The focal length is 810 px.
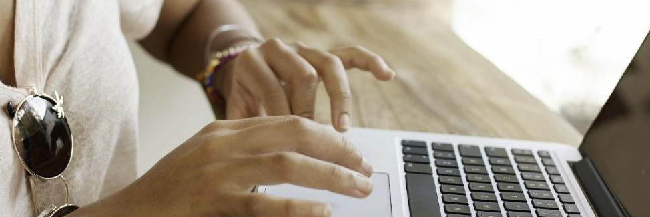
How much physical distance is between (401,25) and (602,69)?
3.15 ft

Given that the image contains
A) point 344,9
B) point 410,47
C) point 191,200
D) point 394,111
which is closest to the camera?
point 191,200

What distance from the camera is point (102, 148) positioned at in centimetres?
79

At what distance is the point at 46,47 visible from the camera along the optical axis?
0.74m

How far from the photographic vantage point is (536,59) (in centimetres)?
241

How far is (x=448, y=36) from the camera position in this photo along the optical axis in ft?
4.37

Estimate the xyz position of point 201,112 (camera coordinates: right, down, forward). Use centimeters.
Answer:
(-26, 1, 169)

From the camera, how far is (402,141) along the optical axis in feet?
2.59

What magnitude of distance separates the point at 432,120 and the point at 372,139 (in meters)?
0.17

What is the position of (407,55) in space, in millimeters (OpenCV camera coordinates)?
(122, -79, 1224)

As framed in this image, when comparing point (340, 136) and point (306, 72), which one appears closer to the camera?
point (340, 136)

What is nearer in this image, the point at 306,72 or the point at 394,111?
the point at 306,72

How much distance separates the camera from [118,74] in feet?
2.65

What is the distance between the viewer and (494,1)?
2646 millimetres

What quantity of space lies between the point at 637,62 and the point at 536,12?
194 centimetres

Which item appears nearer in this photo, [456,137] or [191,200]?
[191,200]

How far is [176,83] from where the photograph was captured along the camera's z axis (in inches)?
69.8

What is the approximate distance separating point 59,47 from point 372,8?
0.87 m

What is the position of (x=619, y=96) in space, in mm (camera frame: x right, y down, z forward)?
(257, -11, 733)

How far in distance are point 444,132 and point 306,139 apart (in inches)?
14.1

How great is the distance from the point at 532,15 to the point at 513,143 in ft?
6.19

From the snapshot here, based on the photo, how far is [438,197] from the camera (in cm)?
65

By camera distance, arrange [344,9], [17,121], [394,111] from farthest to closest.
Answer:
[344,9], [394,111], [17,121]
